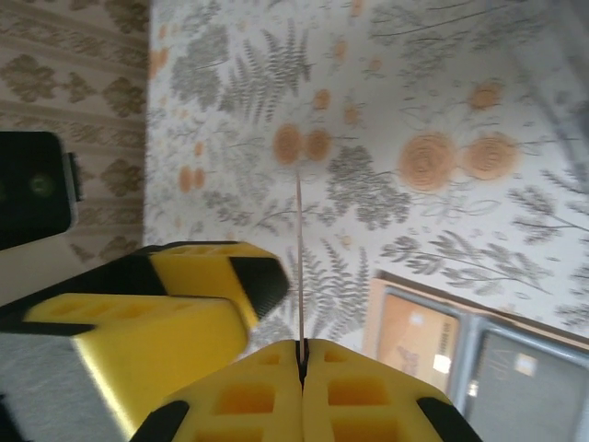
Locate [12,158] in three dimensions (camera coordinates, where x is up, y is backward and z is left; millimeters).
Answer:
(23, -129, 104)

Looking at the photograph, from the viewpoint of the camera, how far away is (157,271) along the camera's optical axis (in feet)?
0.513

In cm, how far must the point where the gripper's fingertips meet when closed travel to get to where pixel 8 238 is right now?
11.5

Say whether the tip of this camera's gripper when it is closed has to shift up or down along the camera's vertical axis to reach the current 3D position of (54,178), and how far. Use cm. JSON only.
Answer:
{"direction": "up", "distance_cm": 5.3}

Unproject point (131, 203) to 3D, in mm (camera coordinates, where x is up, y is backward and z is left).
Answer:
(33, -661, 307)

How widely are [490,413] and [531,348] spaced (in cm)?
5.1

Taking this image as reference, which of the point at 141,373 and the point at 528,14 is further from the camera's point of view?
the point at 528,14

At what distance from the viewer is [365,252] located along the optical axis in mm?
291

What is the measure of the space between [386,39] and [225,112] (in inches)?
8.81

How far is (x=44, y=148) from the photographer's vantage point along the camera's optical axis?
0.460ft

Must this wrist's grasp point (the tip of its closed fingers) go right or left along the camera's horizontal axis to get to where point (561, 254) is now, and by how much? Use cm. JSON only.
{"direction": "right", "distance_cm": 14.5}

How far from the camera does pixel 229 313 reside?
10.0 centimetres

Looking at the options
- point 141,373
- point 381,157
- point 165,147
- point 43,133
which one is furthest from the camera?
point 165,147

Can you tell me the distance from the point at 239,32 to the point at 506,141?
31.5cm

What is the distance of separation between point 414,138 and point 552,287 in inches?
4.99

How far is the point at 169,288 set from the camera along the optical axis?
0.512ft

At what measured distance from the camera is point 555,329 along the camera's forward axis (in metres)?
0.199

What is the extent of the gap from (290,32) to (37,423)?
0.350m

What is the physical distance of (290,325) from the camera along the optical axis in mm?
358

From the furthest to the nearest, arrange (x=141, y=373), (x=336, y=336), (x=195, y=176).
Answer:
(x=195, y=176) → (x=336, y=336) → (x=141, y=373)

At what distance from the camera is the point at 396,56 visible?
0.264 metres

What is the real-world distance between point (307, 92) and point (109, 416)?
0.302 meters

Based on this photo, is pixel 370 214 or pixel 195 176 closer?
pixel 370 214

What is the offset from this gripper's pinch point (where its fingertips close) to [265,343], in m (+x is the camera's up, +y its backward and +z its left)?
(-0.097, -0.295, 0.035)

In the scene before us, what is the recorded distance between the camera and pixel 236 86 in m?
0.411

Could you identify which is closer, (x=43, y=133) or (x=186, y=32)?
(x=43, y=133)

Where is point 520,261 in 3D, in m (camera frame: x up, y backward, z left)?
(-0.024, -0.211, -0.132)
